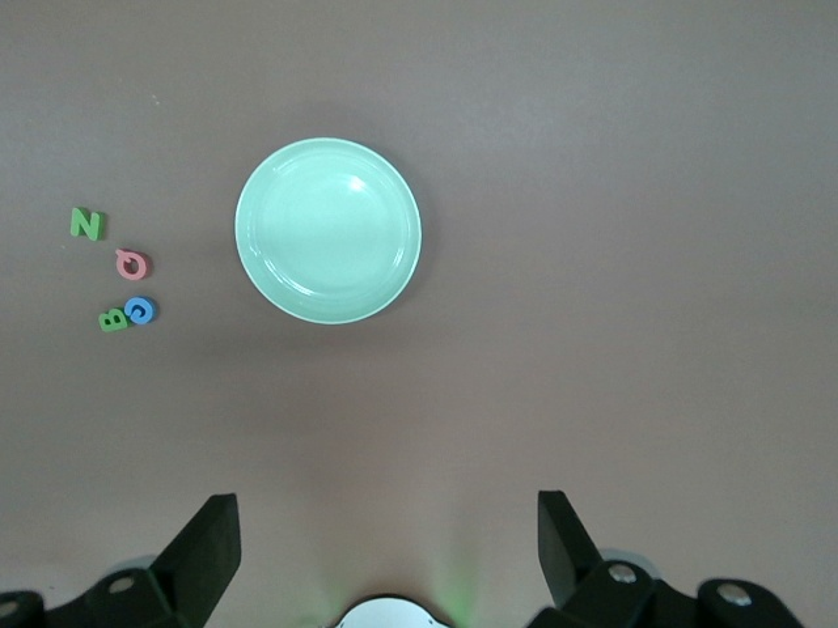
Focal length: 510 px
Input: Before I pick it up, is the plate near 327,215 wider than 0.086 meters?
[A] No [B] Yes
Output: [B] Yes
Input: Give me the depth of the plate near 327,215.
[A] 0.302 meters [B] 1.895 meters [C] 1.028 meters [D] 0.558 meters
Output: [D] 0.558 meters
